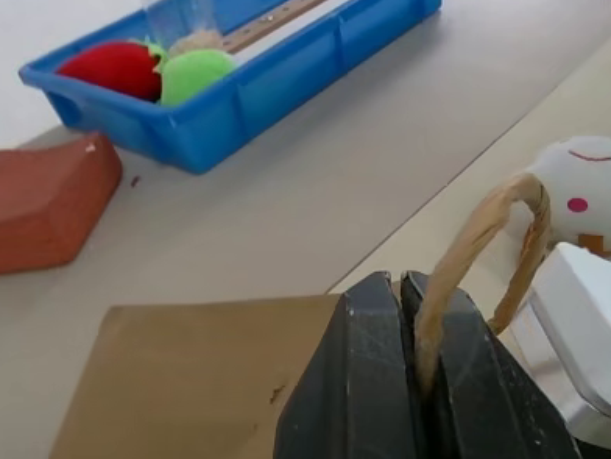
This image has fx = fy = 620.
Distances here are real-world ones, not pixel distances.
<question>Distance between pixel x=84, y=270 and pixel x=426, y=102 please
Answer in a sentence.</question>
<answer>Measured point to point, pixel x=84, y=270 and pixel x=426, y=102 are 0.280 m apart.</answer>
<question>Is it more than 0.8 m from the camera to pixel x=407, y=122? True or false?</question>
<answer>False.</answer>
<question>Estimate the real-world distance between pixel x=407, y=122 and pixel x=2, y=194. Tell me briefly.</question>
<answer>The distance of pixel x=407, y=122 from pixel x=2, y=194 is about 0.290 m.</answer>
